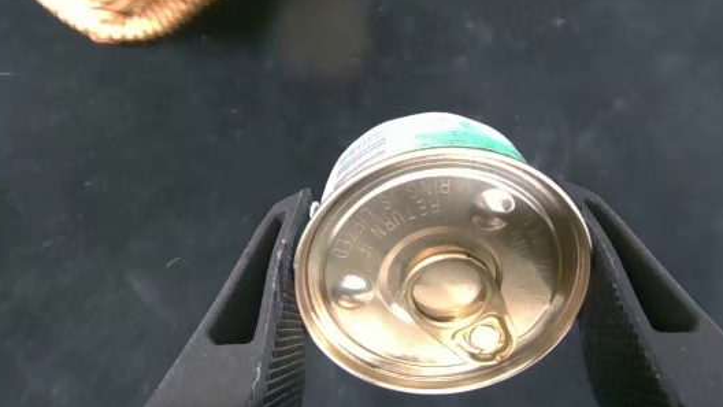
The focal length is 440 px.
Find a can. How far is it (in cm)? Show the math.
Location: (445, 248)
Edges: (321, 204), (572, 321)
Apparent size = √((572 − 321)² + (321 − 204)²) = 277 px
Physical size ≈ 6.2 cm
Distance = focal length × physical size ÷ apparent size = 440 × 6.2 ÷ 277 = 9.8 cm
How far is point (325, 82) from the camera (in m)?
0.181
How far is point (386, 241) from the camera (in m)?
0.093
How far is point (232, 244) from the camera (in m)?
0.167
